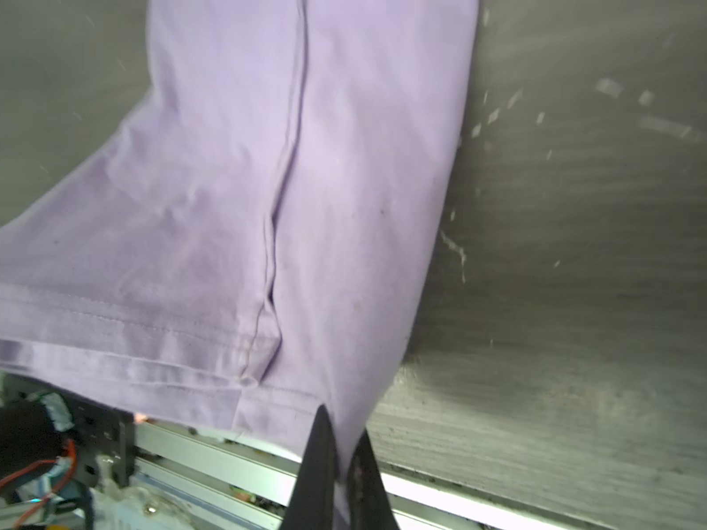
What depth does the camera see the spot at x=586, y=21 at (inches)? 4.9 inches
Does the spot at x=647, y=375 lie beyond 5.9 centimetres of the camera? yes
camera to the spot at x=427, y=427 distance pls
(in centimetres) 15.6 centimetres
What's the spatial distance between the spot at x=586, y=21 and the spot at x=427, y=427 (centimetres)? 18.8 centimetres
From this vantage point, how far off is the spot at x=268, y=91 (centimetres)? 17.1 centimetres
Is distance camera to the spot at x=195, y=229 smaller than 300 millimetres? yes
